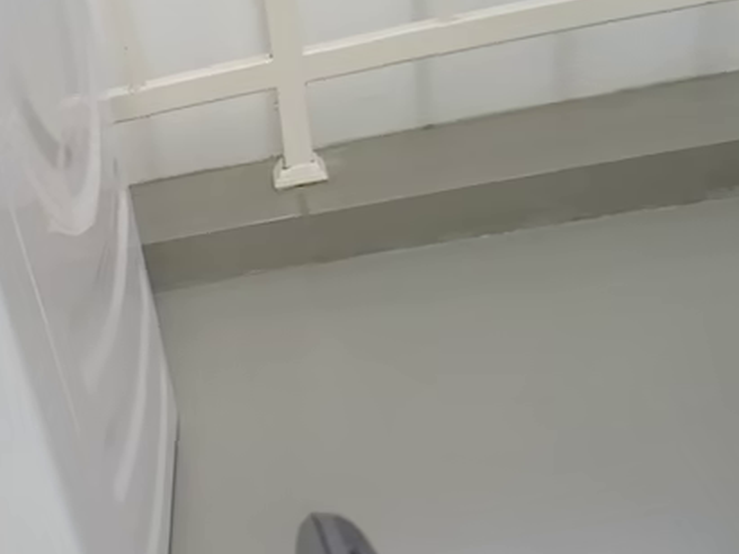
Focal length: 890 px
How much more depth does the point at (302, 94) have than the point at (259, 425)? A rough figure will do. Spell it out. thirty-three centimetres
Say whether the point at (204, 455) sits closer to the lens than the point at (391, 54) does. yes
How far into the scene is the white railing at (561, 4), counting from the camera? A rough figure will do. Spell it out. one hundred twenty-seven centimetres
The white railing at (561, 4) from the point at (302, 94), distance? A rough figure will do. Spell it out. thirty-three centimetres
Give the depth of the point at (624, 53) relative to the camera. A rough figure will do. Spell it out. one hundred thirty-nine centimetres
What's the depth of the point at (342, 243) in this frame? A rough figure will do. Spell it out. one hundred twenty-two centimetres
what is distance of the point at (493, 171) to the camera
A rough figure will do. Spell it out. one hundred twenty-four centimetres
how far is it the point at (259, 425) to the point at (391, 54)
A rough figure will do. Spell it out. fifty-eight centimetres
